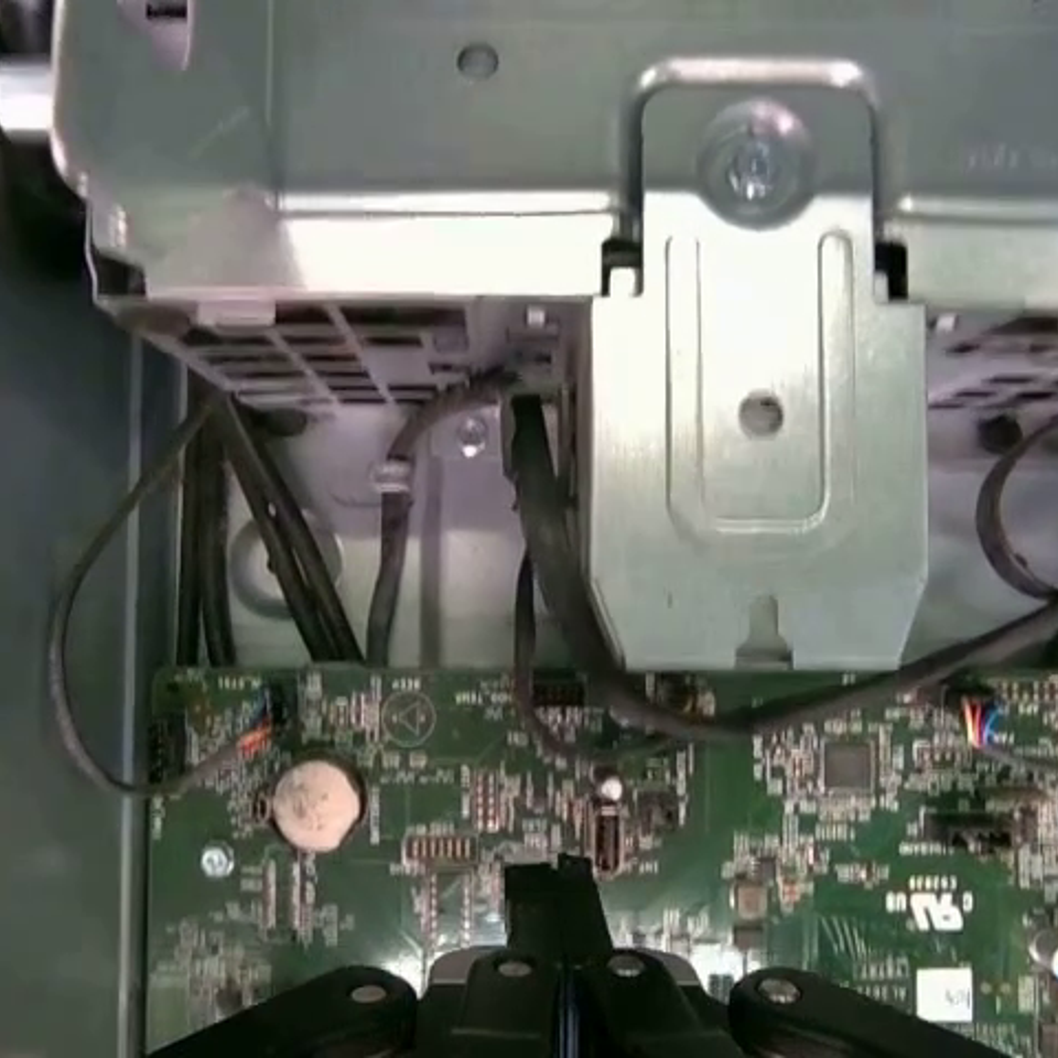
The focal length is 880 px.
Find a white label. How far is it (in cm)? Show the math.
Position in the image: (942, 990)
Endpoints: (915, 996), (973, 996)
Apparent size = 973 - 915 = 58 px
True size ≈ 1.3 cm
Distance from the camera = focal length * true size / apparent size = 880 * 1.3 / 58 = 19.7 cm
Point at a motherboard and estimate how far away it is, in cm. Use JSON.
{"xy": [992, 898], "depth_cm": 20.2}
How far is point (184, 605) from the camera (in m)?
0.216
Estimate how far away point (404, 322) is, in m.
0.143
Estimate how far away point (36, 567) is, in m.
0.158
